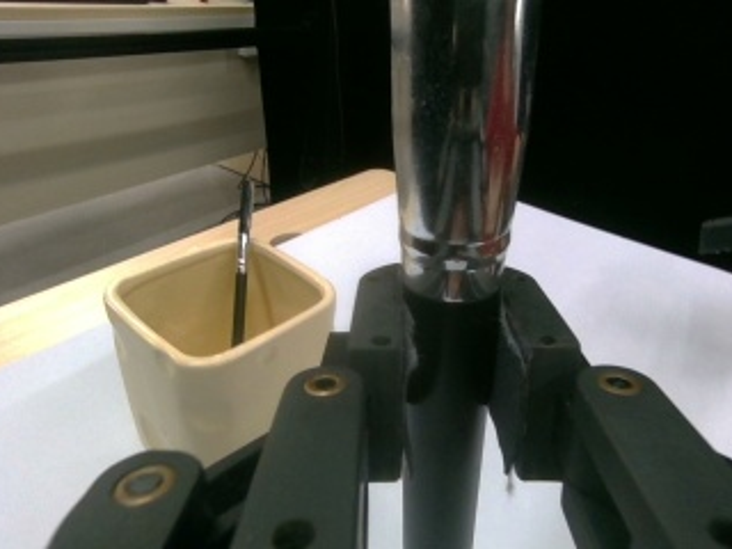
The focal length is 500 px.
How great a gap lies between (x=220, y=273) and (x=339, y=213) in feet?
1.094

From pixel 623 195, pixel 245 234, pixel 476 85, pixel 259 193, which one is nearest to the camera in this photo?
pixel 476 85

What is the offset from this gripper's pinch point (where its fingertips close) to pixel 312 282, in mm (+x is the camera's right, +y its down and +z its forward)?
(-42, -4, 126)

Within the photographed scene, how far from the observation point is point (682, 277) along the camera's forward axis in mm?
476

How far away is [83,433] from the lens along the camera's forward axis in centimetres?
28.5

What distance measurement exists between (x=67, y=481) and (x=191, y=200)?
1.826 m

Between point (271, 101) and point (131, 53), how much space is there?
1.292 ft

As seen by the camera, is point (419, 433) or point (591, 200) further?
point (591, 200)

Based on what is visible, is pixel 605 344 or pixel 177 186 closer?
pixel 605 344

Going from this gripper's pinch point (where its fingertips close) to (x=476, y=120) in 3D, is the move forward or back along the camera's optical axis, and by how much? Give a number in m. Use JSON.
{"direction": "back", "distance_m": 0.048}

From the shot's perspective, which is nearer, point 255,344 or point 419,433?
point 419,433

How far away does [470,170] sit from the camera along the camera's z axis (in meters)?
0.066

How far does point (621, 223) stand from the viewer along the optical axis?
3.228 ft

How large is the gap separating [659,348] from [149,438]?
1.205ft

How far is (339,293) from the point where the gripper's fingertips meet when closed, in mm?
307

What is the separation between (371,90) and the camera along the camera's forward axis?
1.363 metres

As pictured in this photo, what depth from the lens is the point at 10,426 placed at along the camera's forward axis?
0.285m

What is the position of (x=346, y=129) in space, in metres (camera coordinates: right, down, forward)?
(-0.057, -0.436, 1.496)

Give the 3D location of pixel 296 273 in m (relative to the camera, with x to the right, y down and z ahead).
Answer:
(-0.034, -0.001, 0.246)

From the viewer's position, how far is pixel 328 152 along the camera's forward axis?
1543 mm

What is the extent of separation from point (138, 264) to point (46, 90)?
3.511 feet

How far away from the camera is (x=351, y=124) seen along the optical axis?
147.7 cm

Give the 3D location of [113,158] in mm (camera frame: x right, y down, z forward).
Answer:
(-723, -332, 1464)

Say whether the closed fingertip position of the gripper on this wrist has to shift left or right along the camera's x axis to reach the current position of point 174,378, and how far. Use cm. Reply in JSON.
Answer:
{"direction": "left", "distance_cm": 8.8}

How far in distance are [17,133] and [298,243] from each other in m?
1.135

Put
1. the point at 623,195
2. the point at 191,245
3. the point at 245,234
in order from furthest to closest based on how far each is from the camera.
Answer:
1. the point at 623,195
2. the point at 191,245
3. the point at 245,234

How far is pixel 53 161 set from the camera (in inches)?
52.69
